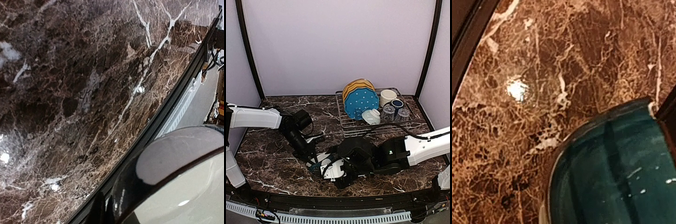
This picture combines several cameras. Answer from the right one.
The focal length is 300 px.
<question>What's the depth to the teal bowl @ (x=622, y=204), in centimeters?</question>
<answer>8.4 centimeters</answer>
<question>If I'm looking through this camera, how far away is the surface at (x=631, y=18), in centimeters?</question>
<answer>32.8 centimeters</answer>
<question>If you measured straight from the surface at (x=472, y=66) to the teal bowl @ (x=622, y=204) with a ruler, what would you get, in centimeters?</question>
<answer>18.6 centimeters</answer>
